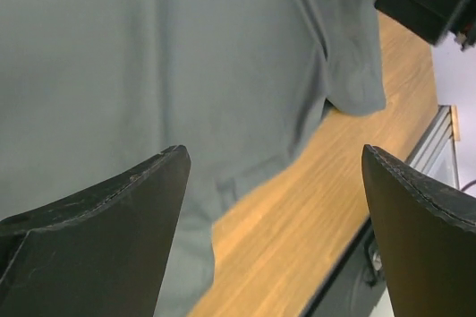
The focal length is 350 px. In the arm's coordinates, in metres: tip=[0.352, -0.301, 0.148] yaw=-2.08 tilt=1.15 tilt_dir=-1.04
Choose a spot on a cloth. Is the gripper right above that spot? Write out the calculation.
Cloth: at (201, 21)
Going straight down, the gripper lands at: (135, 141)
Offset right in the image ≈ 0.051 m
Offset up in the image ≈ 0.091 m
Image right, in the arm's axes = (cos(yaw), sin(yaw)) = (cos(-2.08), sin(-2.08)) = (-0.487, -0.873)
Image up, in the arm's axes = (-sin(yaw), cos(yaw)) = (0.873, -0.487)
Move = offset right × image right + offset up × image up = 0.051 × (-0.487, -0.873) + 0.091 × (0.873, -0.487) = (0.055, -0.089) m
New position = tip + move = (0.352, -0.301) + (0.055, -0.089) = (0.407, -0.390) m
Length of the move = √(0.055² + (-0.089)²) = 0.105 m
Lined up (within 0.02 m)? 0.105 ≥ 0.02, so no
